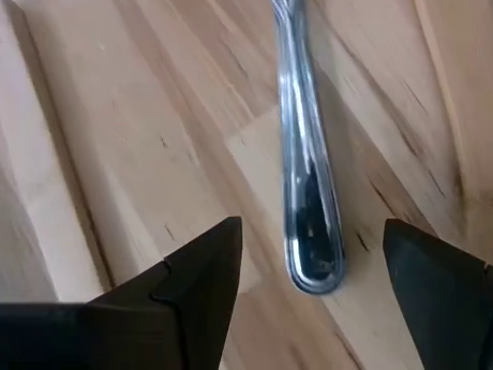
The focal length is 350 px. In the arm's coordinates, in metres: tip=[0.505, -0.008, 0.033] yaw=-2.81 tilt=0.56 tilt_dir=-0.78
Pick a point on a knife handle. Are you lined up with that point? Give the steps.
Knife handle: at (304, 187)
Spot straight below the gripper: (320, 240)
Error right in the picture ≈ -0.005 m
Error up in the picture ≈ 0.017 m
Picture right, in the arm's axes = (cos(yaw), sin(yaw)) = (cos(-2.81), sin(-2.81)) = (-0.946, -0.326)
Picture up, in the arm's axes = (-sin(yaw), cos(yaw)) = (0.326, -0.946)
Move = error right × picture right + error up × picture up = -0.005 × (-0.946, -0.326) + 0.017 × (0.326, -0.946) = (0.010, -0.014) m
New position = tip + move = (0.505, -0.008) + (0.010, -0.014) = (0.515, -0.022) m
Distance to move = √(0.010² + (-0.014)²) = 0.017 m
Lined up (within 0.02 m)? 0.017 < 0.02, so yes
